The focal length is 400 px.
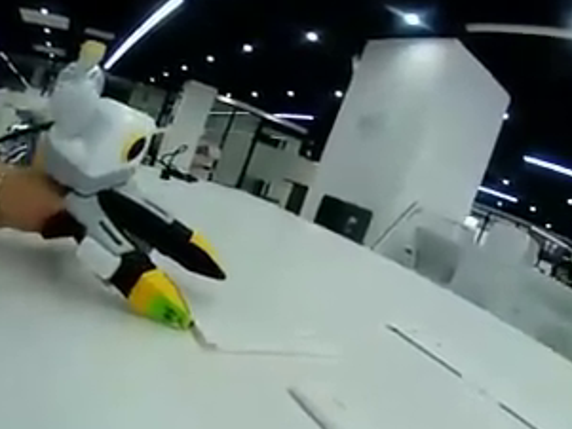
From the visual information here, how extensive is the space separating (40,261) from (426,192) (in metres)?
2.989

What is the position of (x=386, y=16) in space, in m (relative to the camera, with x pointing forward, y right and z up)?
(3.256, 0.841, 1.859)

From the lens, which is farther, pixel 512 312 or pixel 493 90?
pixel 493 90

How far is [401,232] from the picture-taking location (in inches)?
110.22

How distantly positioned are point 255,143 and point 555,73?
372.2cm

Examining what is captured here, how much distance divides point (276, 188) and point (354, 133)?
6.353 feet

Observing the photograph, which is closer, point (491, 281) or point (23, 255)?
point (23, 255)

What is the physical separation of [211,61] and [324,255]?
5357mm

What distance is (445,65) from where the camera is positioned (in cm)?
278.2

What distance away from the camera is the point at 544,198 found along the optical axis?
4812 millimetres

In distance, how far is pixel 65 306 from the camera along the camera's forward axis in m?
0.244

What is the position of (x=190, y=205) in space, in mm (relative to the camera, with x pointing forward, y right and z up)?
(930, -222, 26)

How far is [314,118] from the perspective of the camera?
517.5 cm

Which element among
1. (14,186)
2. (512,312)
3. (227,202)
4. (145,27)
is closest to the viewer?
(14,186)

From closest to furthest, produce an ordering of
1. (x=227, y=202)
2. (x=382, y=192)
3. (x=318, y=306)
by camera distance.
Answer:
(x=318, y=306)
(x=227, y=202)
(x=382, y=192)

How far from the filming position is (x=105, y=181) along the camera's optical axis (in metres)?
0.292

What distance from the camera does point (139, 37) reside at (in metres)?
4.871

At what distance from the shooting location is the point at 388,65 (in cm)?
320.4

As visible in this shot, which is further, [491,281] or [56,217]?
[491,281]

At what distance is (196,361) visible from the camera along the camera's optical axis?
23.6 cm

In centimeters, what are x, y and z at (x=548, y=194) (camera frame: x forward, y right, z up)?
(474.9, 357.8, 49.5)

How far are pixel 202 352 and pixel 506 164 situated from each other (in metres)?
5.420

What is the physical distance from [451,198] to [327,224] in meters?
1.109
